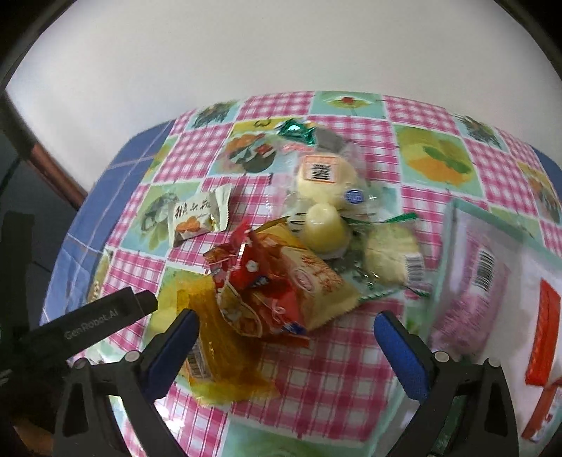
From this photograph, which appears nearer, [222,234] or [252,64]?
[222,234]

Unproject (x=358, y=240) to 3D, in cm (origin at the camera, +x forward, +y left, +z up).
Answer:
(19.1, -6.8, 0.7)

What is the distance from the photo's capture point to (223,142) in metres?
0.301

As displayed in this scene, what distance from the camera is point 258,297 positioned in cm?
12.4

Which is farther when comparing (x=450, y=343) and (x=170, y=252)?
(x=170, y=252)

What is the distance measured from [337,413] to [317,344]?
6.2cm

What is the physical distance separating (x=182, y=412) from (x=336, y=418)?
140 mm

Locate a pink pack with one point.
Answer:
(467, 299)

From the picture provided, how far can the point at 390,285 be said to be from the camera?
0.504ft

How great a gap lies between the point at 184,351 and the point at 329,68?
41.6 cm

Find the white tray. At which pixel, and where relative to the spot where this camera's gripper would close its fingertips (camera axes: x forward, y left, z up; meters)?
[446,246], offset (0.009, -0.129, 0.037)

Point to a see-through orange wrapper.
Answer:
(225, 355)

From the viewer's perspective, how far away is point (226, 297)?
0.120 m

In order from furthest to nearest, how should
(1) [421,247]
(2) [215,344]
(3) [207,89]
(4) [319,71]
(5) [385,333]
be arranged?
(3) [207,89] → (4) [319,71] → (1) [421,247] → (2) [215,344] → (5) [385,333]

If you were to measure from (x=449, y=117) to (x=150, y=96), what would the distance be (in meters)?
0.647

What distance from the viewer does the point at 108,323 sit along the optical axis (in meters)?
0.086

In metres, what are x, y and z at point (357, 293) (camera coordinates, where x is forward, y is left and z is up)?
(0.157, -0.056, -0.035)

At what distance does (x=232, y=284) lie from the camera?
4.57 inches

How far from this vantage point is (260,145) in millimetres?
276

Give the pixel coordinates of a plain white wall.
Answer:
(246, 53)

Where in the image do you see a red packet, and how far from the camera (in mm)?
(256, 281), 119 mm

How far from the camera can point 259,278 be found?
0.389ft
